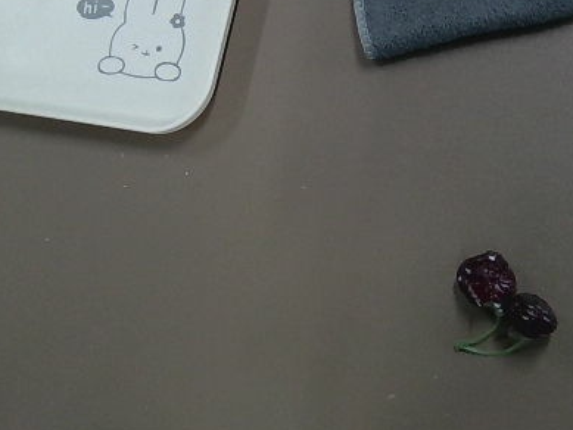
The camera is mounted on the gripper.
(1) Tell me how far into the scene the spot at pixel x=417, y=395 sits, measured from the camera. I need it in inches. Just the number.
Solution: 13.5
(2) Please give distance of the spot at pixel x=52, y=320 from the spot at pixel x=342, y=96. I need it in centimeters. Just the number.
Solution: 22.0
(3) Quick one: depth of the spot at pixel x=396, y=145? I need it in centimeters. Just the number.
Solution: 36.9
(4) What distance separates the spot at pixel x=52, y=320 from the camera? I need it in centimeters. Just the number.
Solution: 42.6
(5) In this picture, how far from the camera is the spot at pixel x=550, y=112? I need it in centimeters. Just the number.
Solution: 34.3
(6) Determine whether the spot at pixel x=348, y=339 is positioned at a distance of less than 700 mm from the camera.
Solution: Yes
